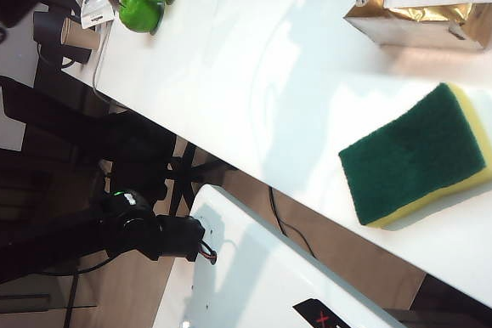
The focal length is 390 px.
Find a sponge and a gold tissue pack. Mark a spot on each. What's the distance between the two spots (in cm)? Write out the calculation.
Sponge: pixel (432, 153), depth ≈ 27.5 cm
Gold tissue pack: pixel (457, 25), depth ≈ 25.1 cm
Gap in the image plane ≈ 8.0 cm
Depth gap = 27.5 − 25.1 = 2.4 cm
Straight-line distance = √(gap in the image plane² + depth gap²) = √(8.0² + 2.4²) = 8.4 cm
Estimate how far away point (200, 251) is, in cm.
56.1
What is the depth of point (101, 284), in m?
3.624
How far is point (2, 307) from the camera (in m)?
3.581
